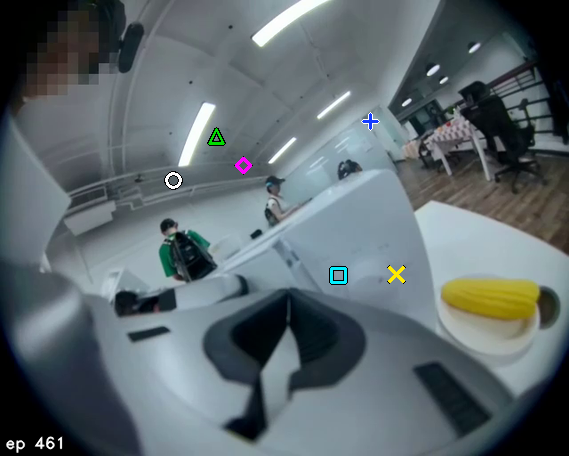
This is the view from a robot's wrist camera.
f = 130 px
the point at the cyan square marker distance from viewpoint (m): 0.11
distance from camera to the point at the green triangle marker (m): 2.94
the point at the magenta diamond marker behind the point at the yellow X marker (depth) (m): 4.72
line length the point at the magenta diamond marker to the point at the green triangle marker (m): 1.87
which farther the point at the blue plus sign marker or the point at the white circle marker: point at the blue plus sign marker
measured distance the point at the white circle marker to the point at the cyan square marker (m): 4.04
